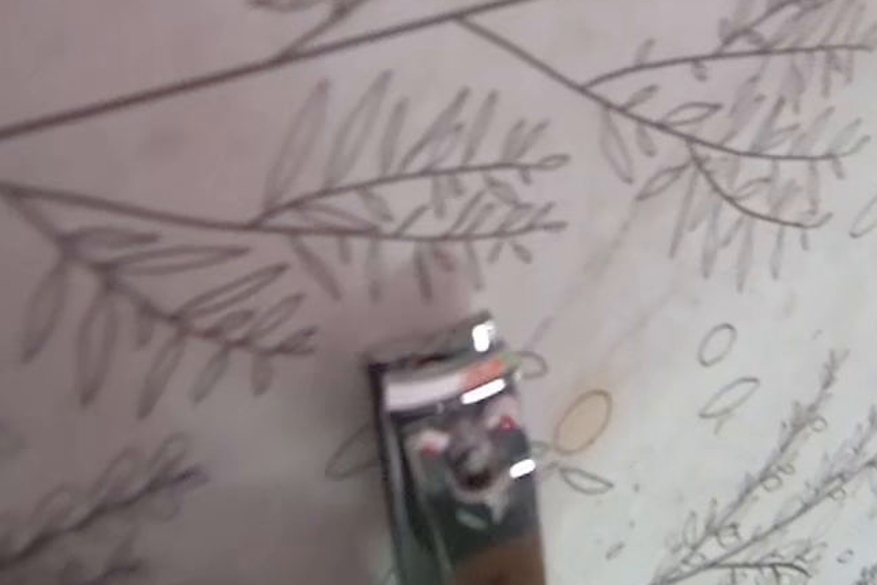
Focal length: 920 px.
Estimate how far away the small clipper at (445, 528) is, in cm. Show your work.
True span ~ 1.5 cm
Edges: (392, 536), (538, 514)
Span in pixels = sqrt((538 - 392)**2 + (536 - 514)**2) = 148 px
Distance = focal length * true span / span in pixels = 920 * 1.5 / 148 = 9.3 cm
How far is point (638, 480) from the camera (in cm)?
11.9
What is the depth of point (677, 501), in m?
0.127
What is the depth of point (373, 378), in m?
0.085
